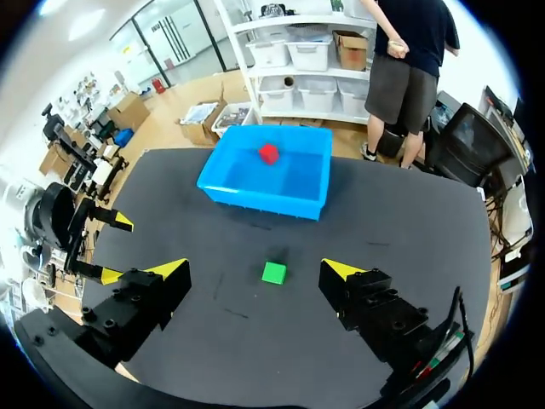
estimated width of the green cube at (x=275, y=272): 3.2 centimeters
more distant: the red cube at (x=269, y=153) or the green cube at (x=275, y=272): the red cube
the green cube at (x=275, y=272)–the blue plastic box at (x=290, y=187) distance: 16.6 centimeters
